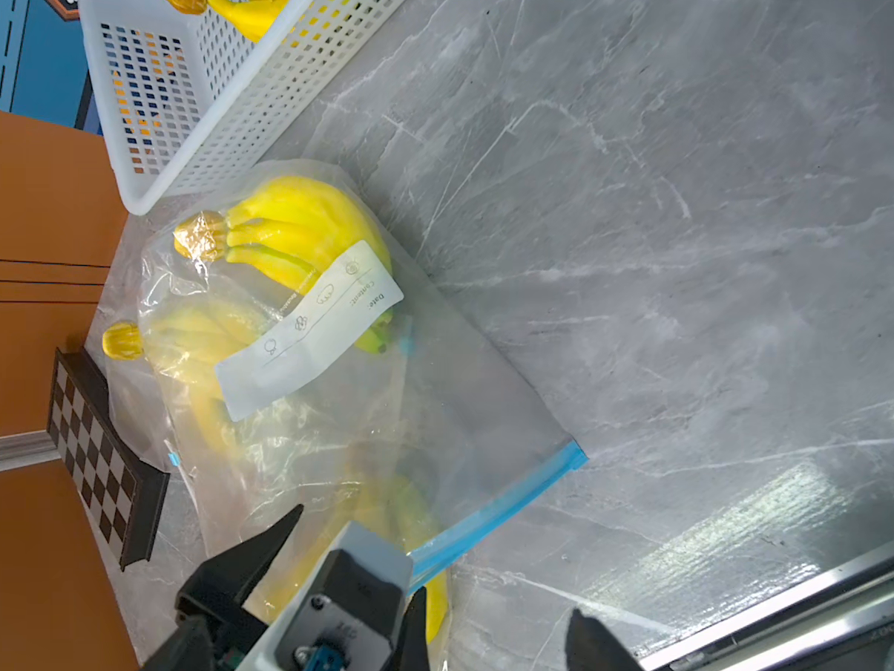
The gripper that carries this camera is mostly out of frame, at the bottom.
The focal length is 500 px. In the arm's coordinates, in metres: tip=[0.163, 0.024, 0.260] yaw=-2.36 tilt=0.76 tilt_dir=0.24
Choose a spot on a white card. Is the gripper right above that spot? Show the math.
White card: at (354, 292)
Spot straight below the gripper: (668, 419)
Gap right in the image: about -0.176 m
Gap up in the image: about 0.069 m
Image right, in the arm's axes = (cos(yaw), sin(yaw)) = (cos(-2.36), sin(-2.36)) = (-0.710, -0.704)
Image up, in the arm's axes = (-sin(yaw), cos(yaw)) = (0.704, -0.710)
Move = gap right * image right + gap up * image up = -0.176 * (-0.710, -0.704) + 0.069 * (0.704, -0.710) = (0.174, 0.075) m
New position = tip + move = (0.163, 0.024) + (0.174, 0.075) = (0.337, 0.099) m
Distance to move = sqrt(0.174^2 + 0.075^2) = 0.189 m
Lined up (within 0.02 m)? 0.189 >= 0.02, so no
